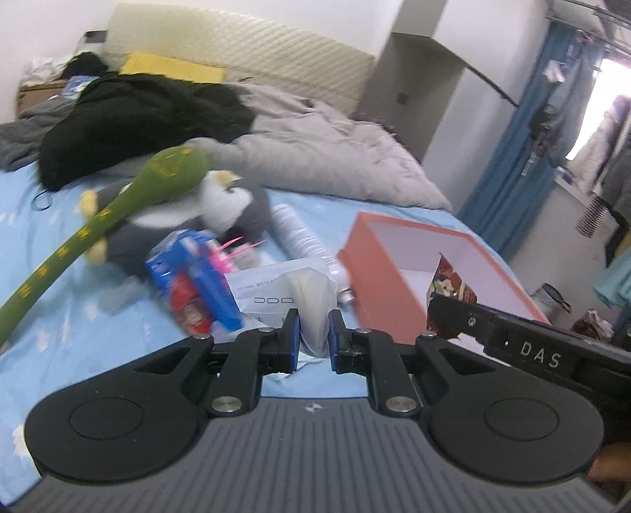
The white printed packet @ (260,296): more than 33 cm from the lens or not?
no
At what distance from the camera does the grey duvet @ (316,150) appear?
About 74.2 cm from the camera.
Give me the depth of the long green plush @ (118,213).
Roughly 31.7 cm from the viewpoint.
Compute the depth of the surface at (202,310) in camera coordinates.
Roughly 33.1 cm.
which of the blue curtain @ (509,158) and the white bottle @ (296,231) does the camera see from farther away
It would be the blue curtain.
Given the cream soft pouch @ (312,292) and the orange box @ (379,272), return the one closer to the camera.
The cream soft pouch sits closer.
